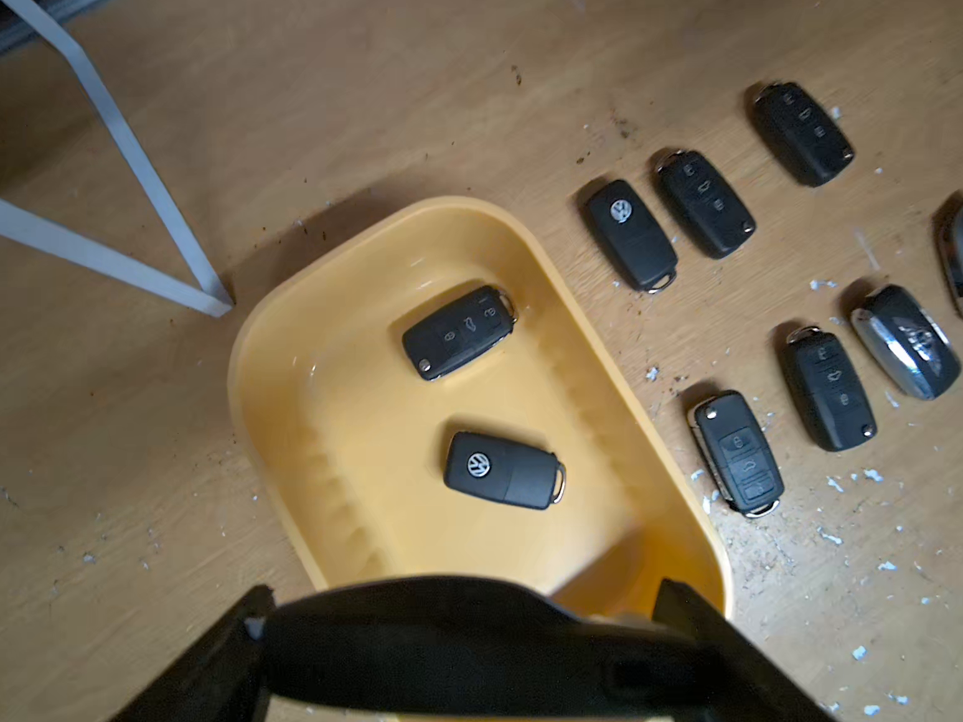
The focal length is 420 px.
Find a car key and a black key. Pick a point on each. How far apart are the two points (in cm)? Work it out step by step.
Car key: pixel (505, 472), depth ≈ 23.6 cm
Black key: pixel (638, 246), depth ≈ 25.7 cm
Difference across the image ≈ 15.0 cm
Depth difference = 25.7 - 23.6 = 2.1 cm
Distance = √(difference across the image² + depth difference²) = √(15.0² + 2.1²) = 15.1 cm
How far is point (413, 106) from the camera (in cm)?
28.3
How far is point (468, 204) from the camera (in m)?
0.204
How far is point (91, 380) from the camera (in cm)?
26.0
